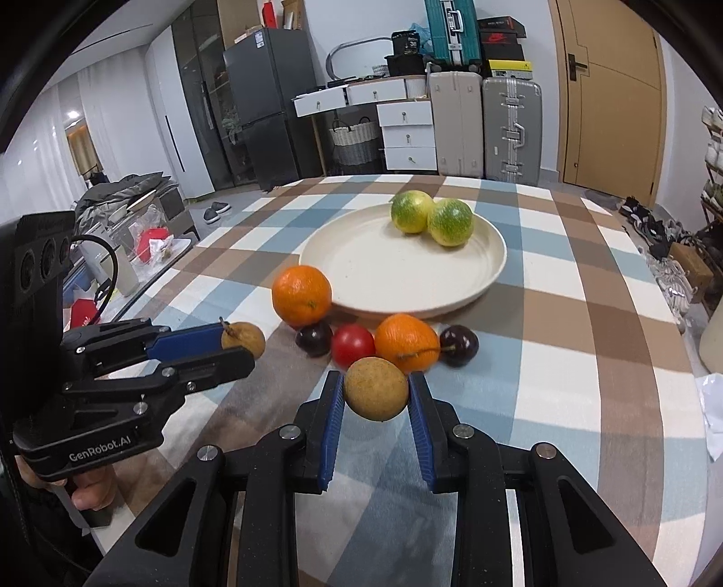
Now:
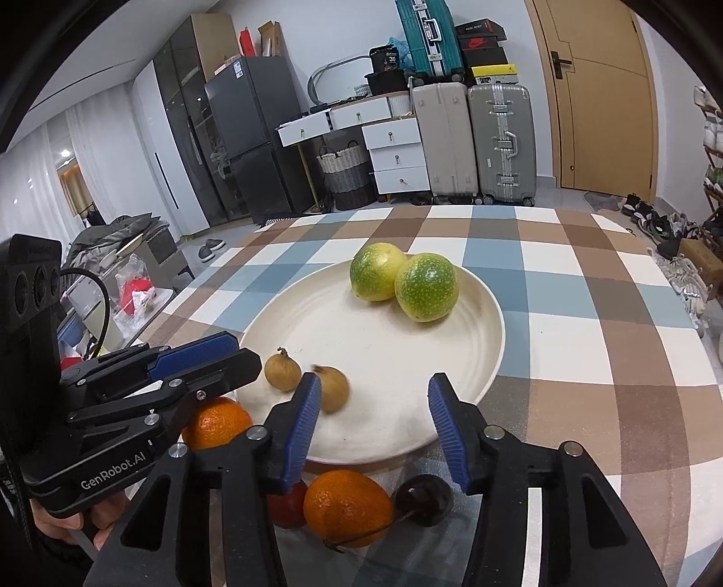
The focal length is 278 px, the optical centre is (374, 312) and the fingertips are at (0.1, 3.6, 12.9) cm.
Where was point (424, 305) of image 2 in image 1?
[450, 232]
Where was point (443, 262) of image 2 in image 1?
[465, 205]
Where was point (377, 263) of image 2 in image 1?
[415, 202]
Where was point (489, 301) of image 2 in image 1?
[496, 237]
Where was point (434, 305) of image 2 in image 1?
[457, 232]
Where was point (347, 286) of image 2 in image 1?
[385, 221]
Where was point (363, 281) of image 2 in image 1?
[403, 214]
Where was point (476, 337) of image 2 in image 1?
[485, 259]
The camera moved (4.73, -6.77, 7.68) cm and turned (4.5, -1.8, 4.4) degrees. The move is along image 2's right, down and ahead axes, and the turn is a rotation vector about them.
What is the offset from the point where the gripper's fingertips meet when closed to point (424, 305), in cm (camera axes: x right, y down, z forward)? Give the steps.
Match in image 1: (450, 232)
Lens distortion: too large to triangulate
Estimated depth ≈ 22.2 cm
Right of the camera = (x − centre x) × depth / focal length = (424 − 374) × 22.2 / 278 = 4.0 cm
Down from the camera = (y − centre y) × depth / focal length = (305 − 312) × 22.2 / 278 = -0.6 cm
From the fingertips = (right, down, depth) − fingertips = (4.0, -0.6, 22.2) − (0.1, 3.6, 12.9) = (3.9, -4.2, 9.3) cm
Between the fingers? no
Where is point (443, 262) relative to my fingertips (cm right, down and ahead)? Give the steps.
Match in image 1: (465, 205)
Lens distortion: too large to triangulate
Estimated depth ≈ 22.3 cm
Right of the camera ≈ 5.7 cm
Down from the camera ≈ -4.1 cm
From the fingertips = (right, down, depth) − fingertips = (5.7, -4.1, 22.3) − (0.1, 3.6, 12.9) = (5.6, -7.7, 9.4) cm
Between the fingers? no
